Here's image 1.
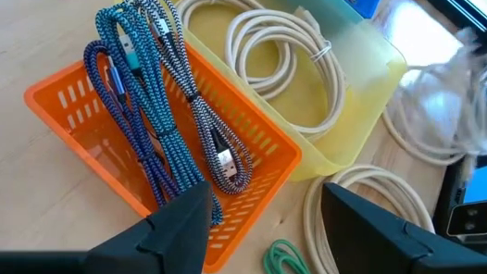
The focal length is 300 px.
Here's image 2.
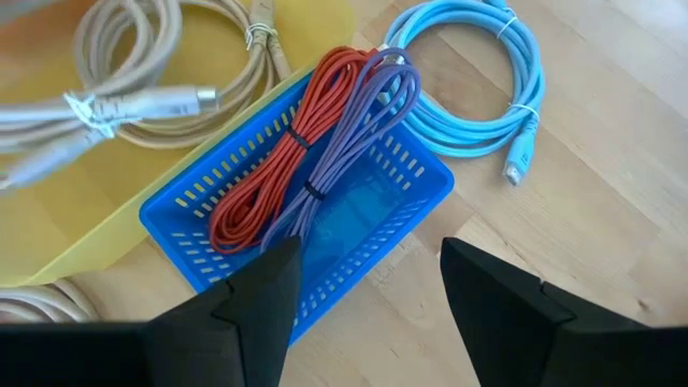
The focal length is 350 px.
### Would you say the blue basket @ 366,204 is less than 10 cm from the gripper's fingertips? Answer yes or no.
no

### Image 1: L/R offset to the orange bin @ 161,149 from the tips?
left: 6.6 cm

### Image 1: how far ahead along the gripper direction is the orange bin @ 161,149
10.7 cm

